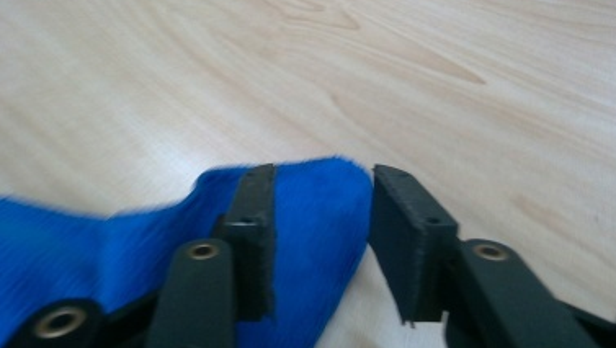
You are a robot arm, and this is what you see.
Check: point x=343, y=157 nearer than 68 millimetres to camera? No.
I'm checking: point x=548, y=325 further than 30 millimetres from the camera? Yes.
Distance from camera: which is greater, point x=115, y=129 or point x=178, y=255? Point x=115, y=129.
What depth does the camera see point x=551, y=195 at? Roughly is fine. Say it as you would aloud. One hundred forty-eight millimetres.
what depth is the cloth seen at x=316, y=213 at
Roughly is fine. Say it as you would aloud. One hundred twenty-nine millimetres.
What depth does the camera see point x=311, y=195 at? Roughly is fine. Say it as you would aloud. One hundred thirty-five millimetres.
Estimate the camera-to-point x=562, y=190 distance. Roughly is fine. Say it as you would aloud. One hundred forty-nine millimetres.
